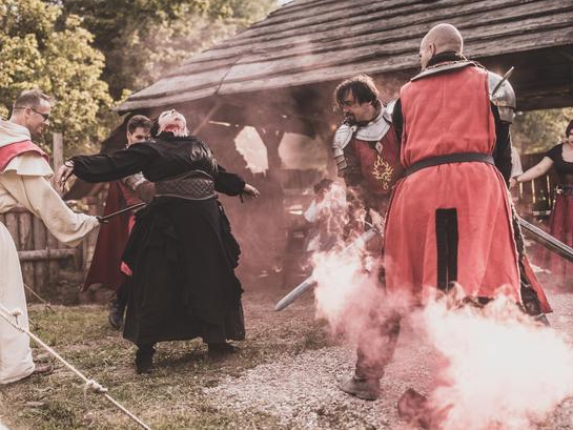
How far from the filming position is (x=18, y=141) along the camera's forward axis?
4.30m

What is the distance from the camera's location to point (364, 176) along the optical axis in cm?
390

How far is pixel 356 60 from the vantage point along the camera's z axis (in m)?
7.61

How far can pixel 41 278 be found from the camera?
29.5ft

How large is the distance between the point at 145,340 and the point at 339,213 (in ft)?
14.5

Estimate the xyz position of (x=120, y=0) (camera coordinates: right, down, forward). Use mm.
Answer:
(-5980, -7722, 20795)

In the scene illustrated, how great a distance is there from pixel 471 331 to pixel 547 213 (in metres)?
6.10

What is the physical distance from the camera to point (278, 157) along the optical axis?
11403 millimetres

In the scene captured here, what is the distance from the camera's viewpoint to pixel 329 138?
9372mm

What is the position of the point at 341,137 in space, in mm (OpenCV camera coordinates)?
(357, -509, 3839)

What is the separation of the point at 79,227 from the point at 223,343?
143 centimetres

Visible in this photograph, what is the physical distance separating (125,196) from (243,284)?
3685mm

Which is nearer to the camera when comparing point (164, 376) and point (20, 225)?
point (164, 376)

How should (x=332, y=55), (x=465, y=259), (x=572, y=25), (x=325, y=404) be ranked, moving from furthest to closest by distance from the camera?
(x=332, y=55) > (x=572, y=25) > (x=325, y=404) > (x=465, y=259)

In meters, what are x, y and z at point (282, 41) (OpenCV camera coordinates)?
(-0.07, -2.71, 9.12)

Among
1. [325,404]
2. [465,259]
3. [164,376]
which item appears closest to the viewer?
[465,259]

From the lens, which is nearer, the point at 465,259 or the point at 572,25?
the point at 465,259

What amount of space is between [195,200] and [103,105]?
16201mm

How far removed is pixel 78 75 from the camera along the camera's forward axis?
16.8 metres

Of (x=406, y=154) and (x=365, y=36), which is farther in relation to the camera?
(x=365, y=36)

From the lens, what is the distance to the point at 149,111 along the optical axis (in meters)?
9.41

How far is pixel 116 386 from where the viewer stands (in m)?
4.05

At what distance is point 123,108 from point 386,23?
424cm
